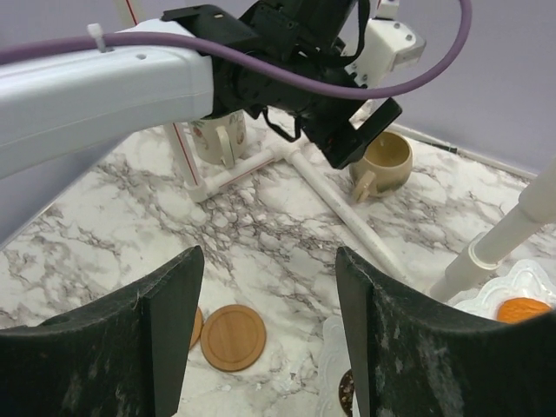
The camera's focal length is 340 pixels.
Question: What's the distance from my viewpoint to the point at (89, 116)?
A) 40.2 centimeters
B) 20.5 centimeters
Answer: B)

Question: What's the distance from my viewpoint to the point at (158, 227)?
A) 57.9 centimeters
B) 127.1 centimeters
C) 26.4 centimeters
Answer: A)

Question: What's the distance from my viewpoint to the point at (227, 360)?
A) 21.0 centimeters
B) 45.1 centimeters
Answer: B)

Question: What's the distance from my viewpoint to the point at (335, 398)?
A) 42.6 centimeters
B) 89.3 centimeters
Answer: A)

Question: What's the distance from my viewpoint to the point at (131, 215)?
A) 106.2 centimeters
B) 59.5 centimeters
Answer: B)

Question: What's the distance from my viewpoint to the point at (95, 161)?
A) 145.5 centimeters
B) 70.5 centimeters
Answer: B)

